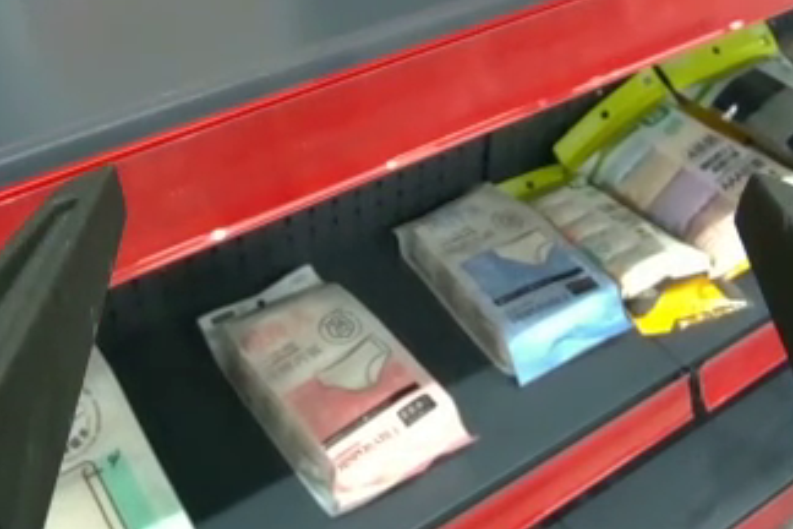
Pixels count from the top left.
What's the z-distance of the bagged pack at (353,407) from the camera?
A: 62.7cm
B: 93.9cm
A
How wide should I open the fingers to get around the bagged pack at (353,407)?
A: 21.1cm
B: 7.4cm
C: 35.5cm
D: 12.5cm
D
